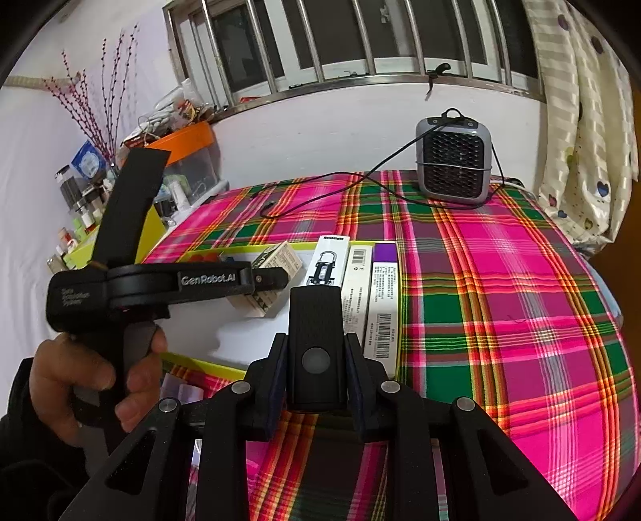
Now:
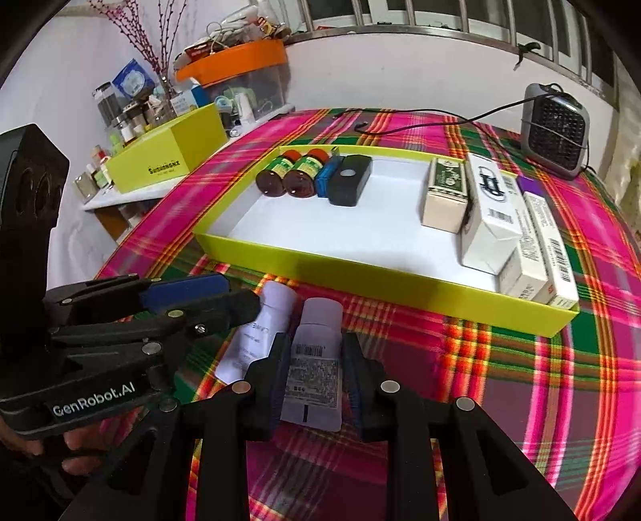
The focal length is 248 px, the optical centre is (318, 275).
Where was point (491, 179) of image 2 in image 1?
[327, 266]
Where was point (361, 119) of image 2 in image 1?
[271, 197]
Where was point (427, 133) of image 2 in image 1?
[324, 203]
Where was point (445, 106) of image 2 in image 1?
[363, 157]
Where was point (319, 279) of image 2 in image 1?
[200, 369]
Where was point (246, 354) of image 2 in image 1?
hidden
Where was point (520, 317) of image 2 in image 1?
hidden
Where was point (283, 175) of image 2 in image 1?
hidden
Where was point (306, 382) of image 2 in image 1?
hidden
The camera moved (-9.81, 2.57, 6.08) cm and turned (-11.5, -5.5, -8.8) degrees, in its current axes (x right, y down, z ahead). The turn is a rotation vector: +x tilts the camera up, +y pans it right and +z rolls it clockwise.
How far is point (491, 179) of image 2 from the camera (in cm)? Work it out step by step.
Match in image 1: (327, 266)
Lens distortion: too large to triangulate
Depth ≈ 14.2 cm
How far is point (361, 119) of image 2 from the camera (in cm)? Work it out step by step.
Match in image 1: (271, 197)
Lens distortion: too large to triangulate
Depth ≈ 39.1 cm
